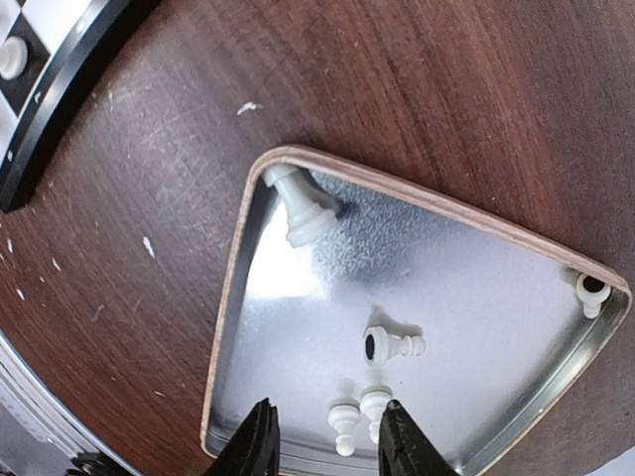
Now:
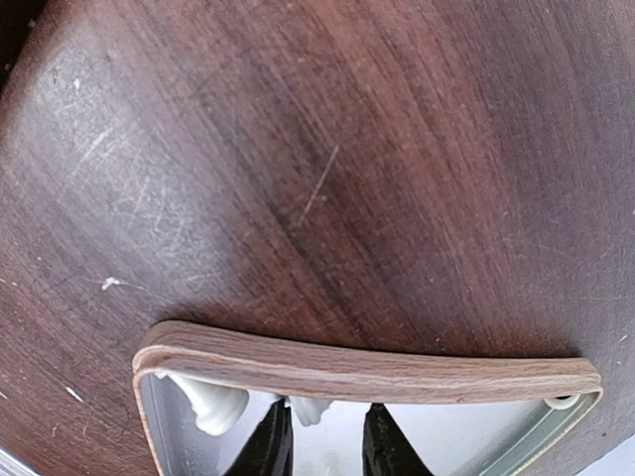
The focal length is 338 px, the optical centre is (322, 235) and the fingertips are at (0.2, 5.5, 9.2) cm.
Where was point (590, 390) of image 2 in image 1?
[620, 287]
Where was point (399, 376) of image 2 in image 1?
[467, 208]
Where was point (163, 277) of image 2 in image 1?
[297, 104]
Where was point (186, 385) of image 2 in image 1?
[287, 192]
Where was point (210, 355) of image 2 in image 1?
[325, 158]
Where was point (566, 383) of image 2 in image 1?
[597, 269]
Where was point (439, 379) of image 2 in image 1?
[497, 221]
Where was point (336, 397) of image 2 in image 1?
[421, 202]
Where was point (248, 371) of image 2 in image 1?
[355, 174]
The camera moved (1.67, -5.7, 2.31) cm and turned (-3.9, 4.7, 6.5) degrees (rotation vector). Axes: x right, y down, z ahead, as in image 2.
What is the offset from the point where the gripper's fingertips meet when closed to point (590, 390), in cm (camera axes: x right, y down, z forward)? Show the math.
Match in image 1: (620, 287)
Lens distortion: too large to triangulate
Estimated depth: about 8.8 cm
Right of the camera: about 10.0 cm
Down from the camera: about 5.7 cm
From the fingertips = (right, down, depth) - fingertips = (10.0, 5.7, 8.8) - (0.2, 5.5, 9.2) = (9.8, 0.2, -0.4) cm
Is that point where the fingertips would close? no
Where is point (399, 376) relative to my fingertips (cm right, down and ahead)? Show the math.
Match in image 1: (467, 208)
Lens distortion: significant, but it mostly cancels in the depth
With the camera's turn undone = (467, 208) rotated by (3.9, -4.7, -6.5) degrees = (431, 171)
Shift in y = 171 - 376 = -205 px
Pixels from centre = 171 - 235 = -64 px
Depth = (focal length * move down - pixels from centre * move ahead) / shift = (338 * (-5.7) - (-64) * 2.31) / (-205) = (-1926.6 - (-147.84)) / (-205) = -1778.76 / (-205) = 8.7 cm
Right of the camera: about 2.1 cm
Down from the camera: about 3.9 cm
From the fingertips = (right, down, depth) - fingertips = (2.1, 3.9, 8.7) - (0.2, 5.5, 9.2) = (1.9, -1.6, -0.5) cm
Is that point where the fingertips would close? maybe
